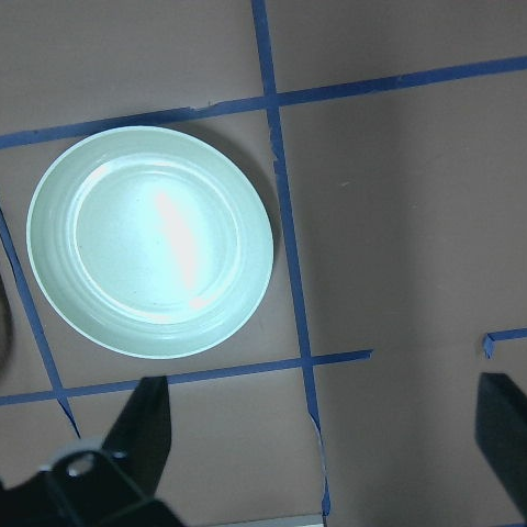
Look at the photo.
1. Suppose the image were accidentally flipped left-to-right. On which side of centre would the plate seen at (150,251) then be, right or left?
right
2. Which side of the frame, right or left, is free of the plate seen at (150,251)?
right
